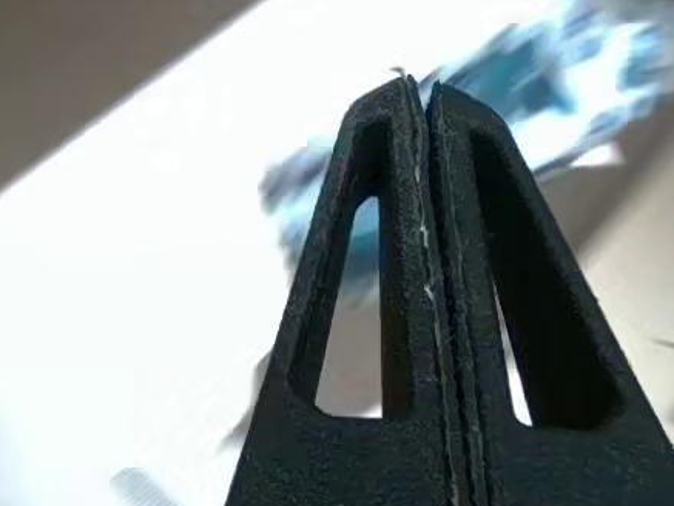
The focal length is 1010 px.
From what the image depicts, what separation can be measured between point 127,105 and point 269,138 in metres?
0.07

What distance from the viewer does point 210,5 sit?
52.3 centimetres

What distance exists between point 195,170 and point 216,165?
0.01 m

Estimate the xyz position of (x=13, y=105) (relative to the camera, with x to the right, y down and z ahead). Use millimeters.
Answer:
(-154, -70, 472)

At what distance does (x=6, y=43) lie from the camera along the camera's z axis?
493mm

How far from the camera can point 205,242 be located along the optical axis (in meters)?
0.45

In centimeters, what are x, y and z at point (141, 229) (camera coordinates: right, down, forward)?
(-8.7, -1.1, 44.8)

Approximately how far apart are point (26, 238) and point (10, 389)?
6.9 cm

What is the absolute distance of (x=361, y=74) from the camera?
0.51 metres

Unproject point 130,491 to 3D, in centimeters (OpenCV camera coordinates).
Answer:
(-7.8, 9.0, 39.0)

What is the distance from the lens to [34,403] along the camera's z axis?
1.314 feet

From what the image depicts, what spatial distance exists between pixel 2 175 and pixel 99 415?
12.5 cm

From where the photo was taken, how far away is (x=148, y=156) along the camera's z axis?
46.7 cm

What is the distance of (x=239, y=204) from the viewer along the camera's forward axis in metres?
0.46

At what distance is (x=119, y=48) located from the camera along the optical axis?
0.50 metres

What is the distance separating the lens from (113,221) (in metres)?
0.45
